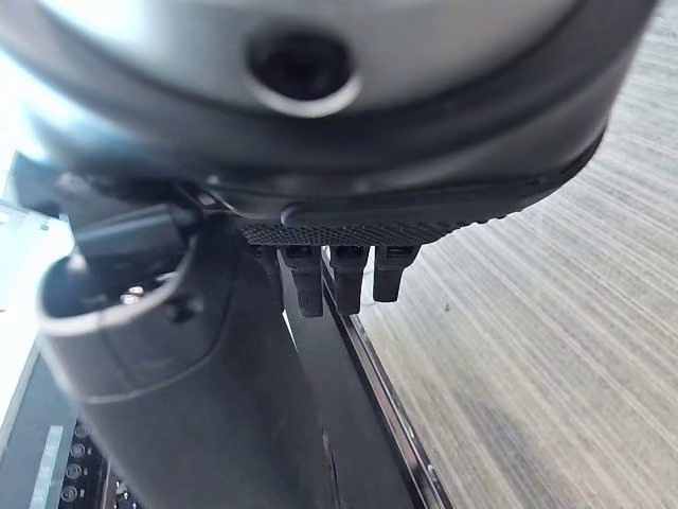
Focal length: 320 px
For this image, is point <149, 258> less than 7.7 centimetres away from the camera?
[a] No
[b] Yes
[b] Yes
